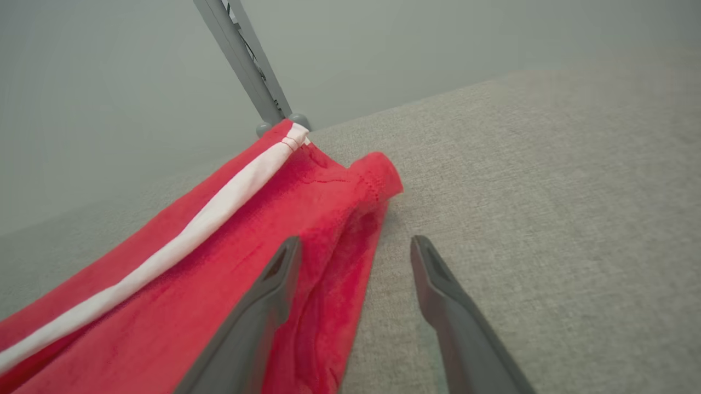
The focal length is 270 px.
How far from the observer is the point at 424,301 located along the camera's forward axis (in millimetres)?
89

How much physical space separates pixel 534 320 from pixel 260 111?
56.8 centimetres

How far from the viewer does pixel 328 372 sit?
4.07 inches

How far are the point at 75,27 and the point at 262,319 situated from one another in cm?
62.7

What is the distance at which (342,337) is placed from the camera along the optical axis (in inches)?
4.41

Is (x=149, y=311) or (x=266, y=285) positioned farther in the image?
(x=149, y=311)

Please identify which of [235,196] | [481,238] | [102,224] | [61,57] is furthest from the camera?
[61,57]

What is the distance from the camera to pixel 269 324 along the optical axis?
0.246 feet

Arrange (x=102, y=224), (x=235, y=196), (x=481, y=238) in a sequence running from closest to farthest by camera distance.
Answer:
1. (x=481, y=238)
2. (x=235, y=196)
3. (x=102, y=224)

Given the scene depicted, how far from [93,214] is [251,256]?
241 mm

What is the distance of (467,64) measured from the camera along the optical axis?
1.616ft

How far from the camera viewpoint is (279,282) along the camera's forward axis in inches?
3.30

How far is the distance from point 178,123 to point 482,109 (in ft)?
1.885

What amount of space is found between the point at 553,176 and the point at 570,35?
1.707 feet

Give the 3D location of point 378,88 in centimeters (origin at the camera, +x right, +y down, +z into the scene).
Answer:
(5.4, -25.1, 52.1)

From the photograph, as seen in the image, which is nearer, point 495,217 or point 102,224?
point 495,217

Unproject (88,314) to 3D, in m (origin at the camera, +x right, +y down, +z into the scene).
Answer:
(-0.127, 0.047, 0.126)

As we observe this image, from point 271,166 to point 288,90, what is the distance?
1.365 ft

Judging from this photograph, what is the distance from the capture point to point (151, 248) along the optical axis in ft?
0.494

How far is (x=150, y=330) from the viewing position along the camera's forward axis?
125 mm

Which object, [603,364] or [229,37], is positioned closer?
[603,364]

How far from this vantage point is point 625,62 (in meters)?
0.201

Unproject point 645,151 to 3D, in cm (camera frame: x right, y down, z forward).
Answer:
(16.3, -3.7, 14.1)
